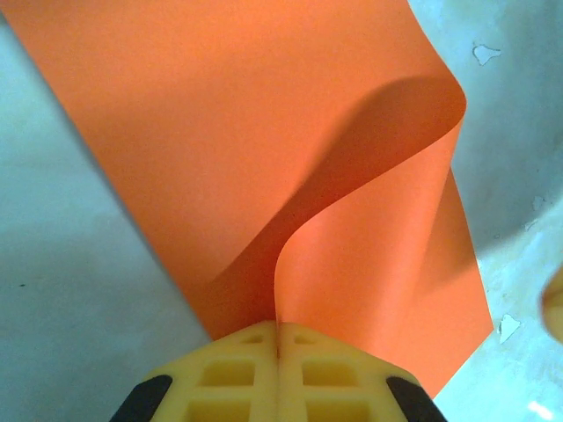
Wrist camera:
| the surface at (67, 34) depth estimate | 6.5 cm |
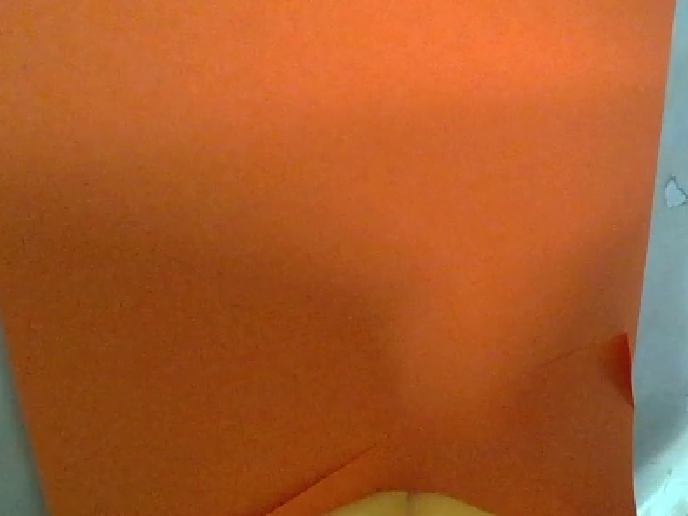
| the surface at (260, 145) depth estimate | 6.8 cm |
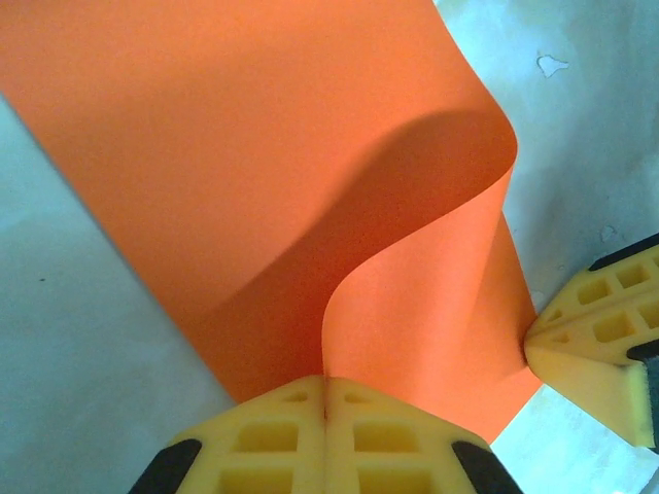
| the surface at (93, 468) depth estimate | 8.0 cm |
